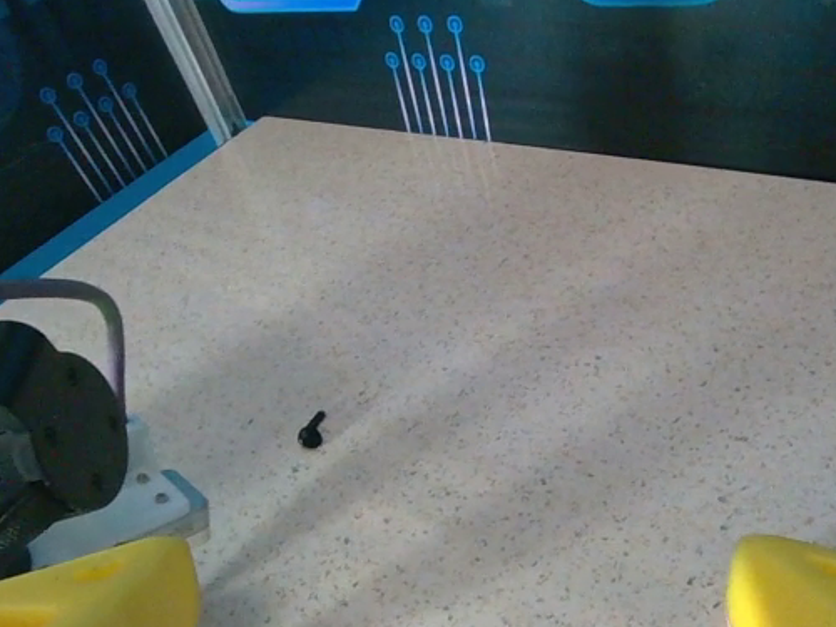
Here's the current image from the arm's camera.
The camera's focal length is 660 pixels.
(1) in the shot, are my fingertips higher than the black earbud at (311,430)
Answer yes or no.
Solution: No.
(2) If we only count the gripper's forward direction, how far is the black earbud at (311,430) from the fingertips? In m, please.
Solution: About 0.307 m.
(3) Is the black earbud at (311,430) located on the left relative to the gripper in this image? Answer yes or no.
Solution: Yes.
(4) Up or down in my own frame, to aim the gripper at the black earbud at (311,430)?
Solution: Down.
